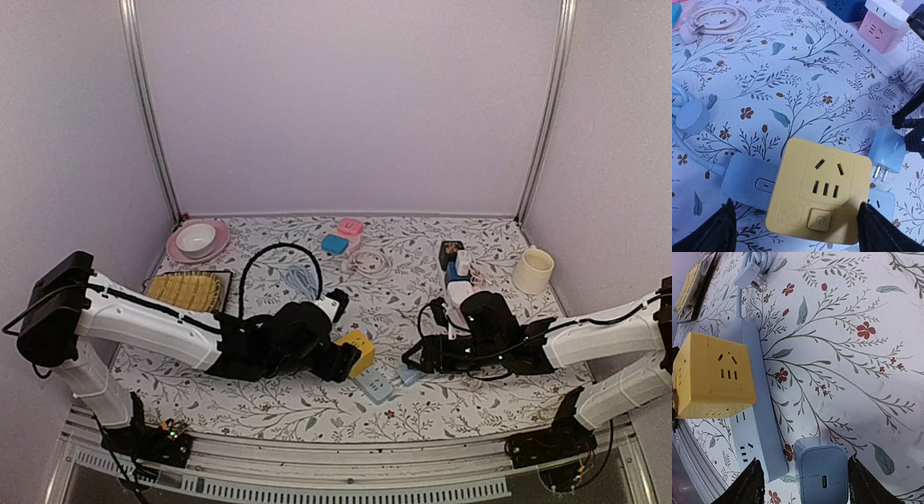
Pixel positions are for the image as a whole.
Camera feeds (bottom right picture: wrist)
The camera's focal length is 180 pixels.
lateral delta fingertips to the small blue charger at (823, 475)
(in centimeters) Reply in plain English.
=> 1.0 cm to the right.
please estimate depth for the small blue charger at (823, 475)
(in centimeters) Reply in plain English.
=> About 8.8 cm from the camera.
